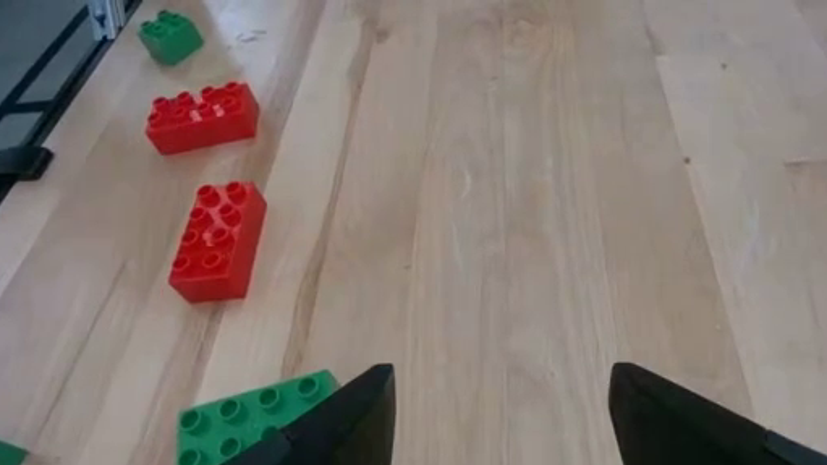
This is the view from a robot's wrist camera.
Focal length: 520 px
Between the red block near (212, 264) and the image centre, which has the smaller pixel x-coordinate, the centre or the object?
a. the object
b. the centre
a.
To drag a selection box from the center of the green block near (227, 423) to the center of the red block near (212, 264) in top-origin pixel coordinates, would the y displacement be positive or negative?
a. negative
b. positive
a.
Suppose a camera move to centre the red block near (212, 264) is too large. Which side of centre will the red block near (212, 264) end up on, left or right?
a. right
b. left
a.
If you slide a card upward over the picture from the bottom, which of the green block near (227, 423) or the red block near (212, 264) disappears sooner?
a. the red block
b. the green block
b.
